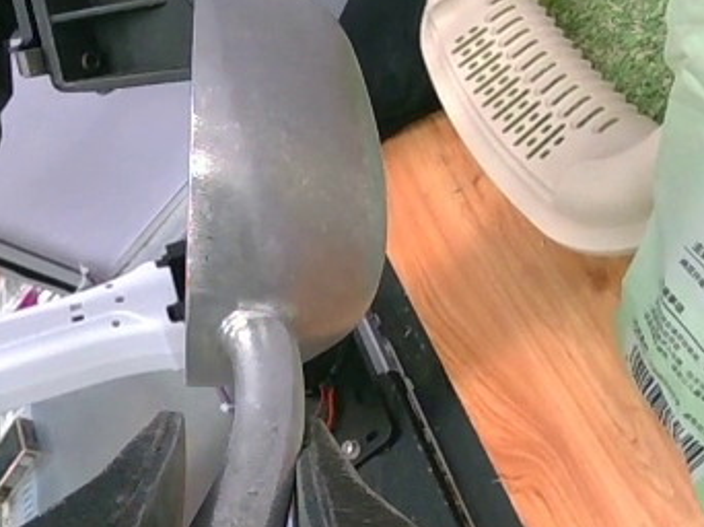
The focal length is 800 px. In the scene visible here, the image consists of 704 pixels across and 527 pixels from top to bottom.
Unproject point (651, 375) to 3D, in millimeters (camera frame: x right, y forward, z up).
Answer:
(135, 374, -52)

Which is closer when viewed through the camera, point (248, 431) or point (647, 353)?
point (248, 431)

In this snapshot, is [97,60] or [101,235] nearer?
[97,60]

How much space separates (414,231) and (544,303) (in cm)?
13.3

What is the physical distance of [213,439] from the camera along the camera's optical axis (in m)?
0.669

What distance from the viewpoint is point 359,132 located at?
16.0 cm

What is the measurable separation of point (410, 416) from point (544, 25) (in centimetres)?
26.2

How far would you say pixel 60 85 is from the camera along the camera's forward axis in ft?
0.884

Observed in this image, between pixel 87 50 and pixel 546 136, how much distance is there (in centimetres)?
26.1

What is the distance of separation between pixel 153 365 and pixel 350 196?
0.390 metres

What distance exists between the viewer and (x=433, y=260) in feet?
1.939

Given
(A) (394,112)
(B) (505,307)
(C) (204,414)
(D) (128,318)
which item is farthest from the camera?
(C) (204,414)

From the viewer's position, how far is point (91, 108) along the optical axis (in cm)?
75.9

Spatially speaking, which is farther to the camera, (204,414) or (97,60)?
(204,414)

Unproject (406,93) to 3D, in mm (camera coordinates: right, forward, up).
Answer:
(40, 626, 127)

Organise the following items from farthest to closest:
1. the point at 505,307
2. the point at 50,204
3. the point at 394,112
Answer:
the point at 50,204, the point at 394,112, the point at 505,307

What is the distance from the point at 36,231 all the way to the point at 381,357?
44.7 cm

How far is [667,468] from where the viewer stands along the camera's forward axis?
0.428 metres

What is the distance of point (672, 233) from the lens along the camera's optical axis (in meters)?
0.349

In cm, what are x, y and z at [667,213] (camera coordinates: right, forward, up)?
(13.2, 35.2, 2.0)

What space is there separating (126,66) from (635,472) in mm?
336

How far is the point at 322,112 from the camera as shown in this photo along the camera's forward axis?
0.508 feet

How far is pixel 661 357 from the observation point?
361mm
